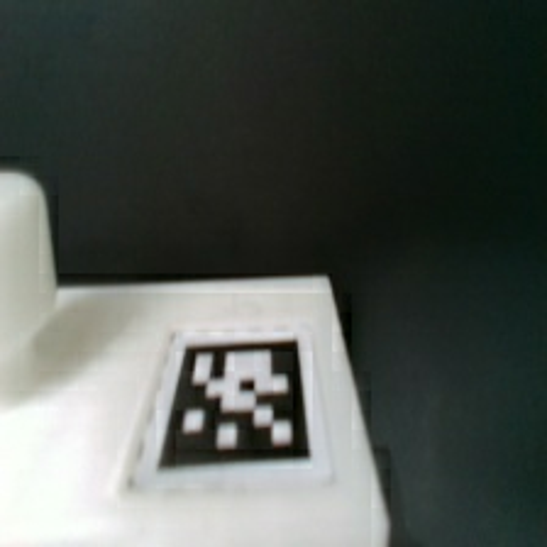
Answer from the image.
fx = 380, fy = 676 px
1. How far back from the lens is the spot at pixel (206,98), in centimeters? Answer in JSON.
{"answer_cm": 9.0}
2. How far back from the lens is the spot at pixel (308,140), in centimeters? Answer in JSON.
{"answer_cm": 9.1}
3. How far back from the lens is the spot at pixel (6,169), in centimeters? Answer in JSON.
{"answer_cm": 9.2}
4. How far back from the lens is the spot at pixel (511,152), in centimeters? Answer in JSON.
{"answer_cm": 9.1}
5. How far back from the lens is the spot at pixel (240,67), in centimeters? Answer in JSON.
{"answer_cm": 8.8}
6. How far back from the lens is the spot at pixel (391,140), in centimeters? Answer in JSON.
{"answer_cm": 9.1}
